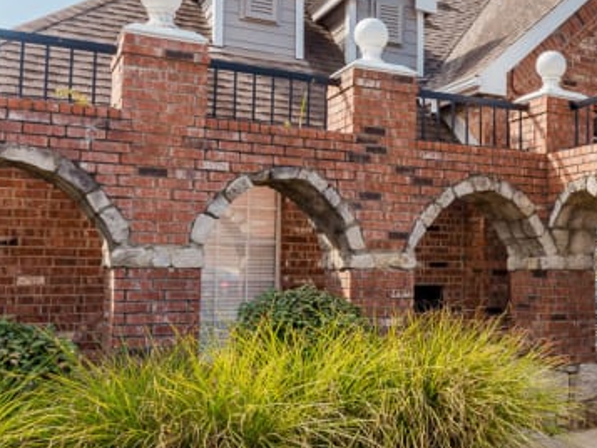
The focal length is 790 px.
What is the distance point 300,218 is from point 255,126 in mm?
2813

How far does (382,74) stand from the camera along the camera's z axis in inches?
301

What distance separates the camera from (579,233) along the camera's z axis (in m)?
8.47

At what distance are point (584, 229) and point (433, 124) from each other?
247 centimetres

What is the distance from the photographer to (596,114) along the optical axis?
362 inches

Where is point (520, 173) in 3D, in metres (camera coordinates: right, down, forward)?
(2.42, -0.55, 8.29)

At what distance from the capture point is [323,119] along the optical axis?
10229 millimetres

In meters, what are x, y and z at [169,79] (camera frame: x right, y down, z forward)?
(-1.05, -1.24, 6.88)

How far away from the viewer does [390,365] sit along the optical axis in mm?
5364

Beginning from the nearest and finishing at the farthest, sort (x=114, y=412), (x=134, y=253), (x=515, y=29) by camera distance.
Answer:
(x=114, y=412) < (x=134, y=253) < (x=515, y=29)

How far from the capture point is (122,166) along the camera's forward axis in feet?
22.2

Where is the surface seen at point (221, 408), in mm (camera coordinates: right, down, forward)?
(-389, 1010, 4713)

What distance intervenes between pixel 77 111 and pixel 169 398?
284cm

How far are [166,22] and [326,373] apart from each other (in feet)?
11.3

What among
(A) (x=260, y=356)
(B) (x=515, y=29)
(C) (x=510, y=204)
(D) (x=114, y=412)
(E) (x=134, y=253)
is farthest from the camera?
(B) (x=515, y=29)

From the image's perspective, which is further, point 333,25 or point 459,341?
point 333,25

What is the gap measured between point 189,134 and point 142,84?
1.84 feet

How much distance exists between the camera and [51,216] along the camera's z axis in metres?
8.56

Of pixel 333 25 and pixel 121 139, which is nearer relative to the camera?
pixel 121 139

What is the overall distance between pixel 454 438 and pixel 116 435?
2.06 meters

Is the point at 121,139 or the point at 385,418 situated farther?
the point at 121,139

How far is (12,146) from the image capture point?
6489 millimetres

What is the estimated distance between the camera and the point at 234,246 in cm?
984
